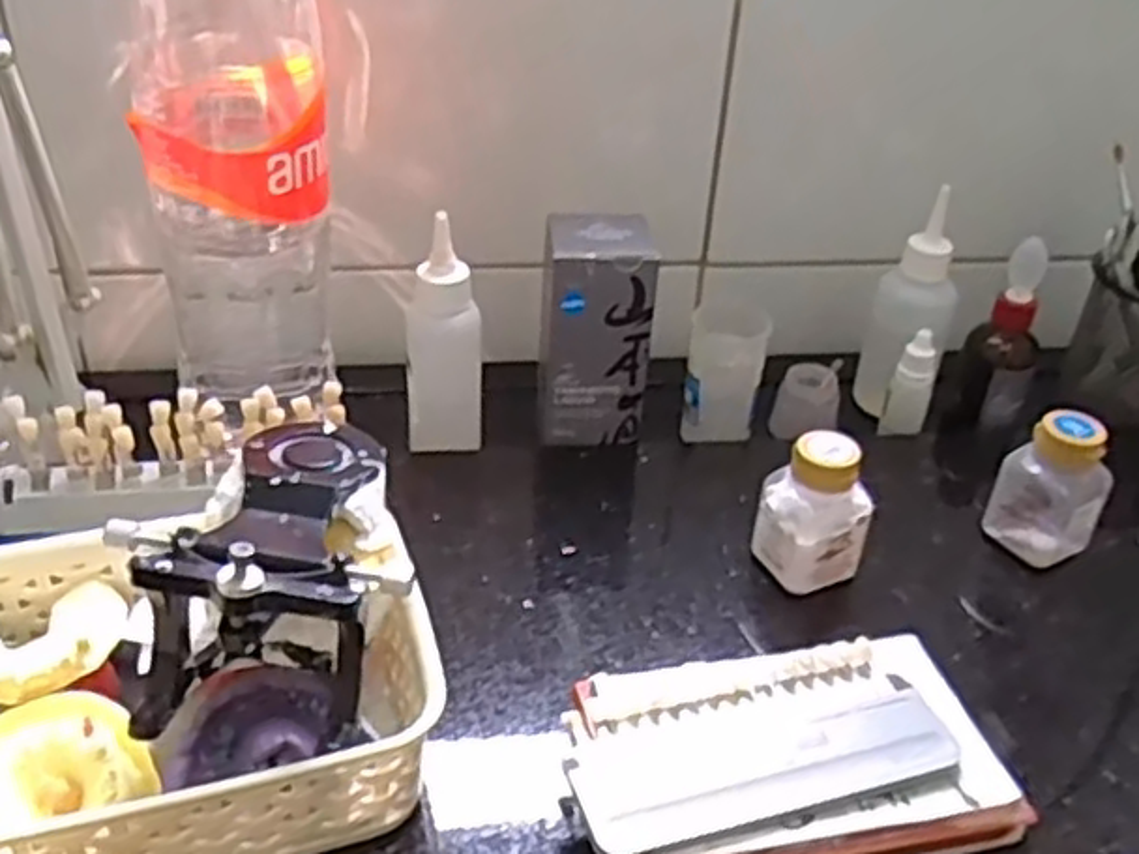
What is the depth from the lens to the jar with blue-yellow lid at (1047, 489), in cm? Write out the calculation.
Edge pixels: (1084, 412), (1021, 562)
Physical size across the view ≈ 8.1 cm
Apparent size = √((1084 − 1021)² + (562 − 412)²) = 163 px
Focal length ≈ 1090 px
Distance from the camera = focal length × physical size ÷ apparent size = 1090 × 8.1 ÷ 163 = 54.2 cm
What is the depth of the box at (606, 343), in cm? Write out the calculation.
Edge pixels: (603, 213), (590, 445)
Physical size across the view ≈ 12.9 cm
Apparent size = √((603 − 590)² + (445 − 213)²) = 232 px
Distance from the camera = focal length × physical size ÷ apparent size = 1090 × 12.9 ÷ 232 = 60.6 cm
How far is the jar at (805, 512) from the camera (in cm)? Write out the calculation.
Edge pixels: (813, 430), (813, 592)
Physical size across the view ≈ 7.7 cm
Apparent size = 592 − 430 = 162 px
Distance from the camera = focal length × physical size ÷ apparent size = 1090 × 7.7 ÷ 162 = 51.8 cm
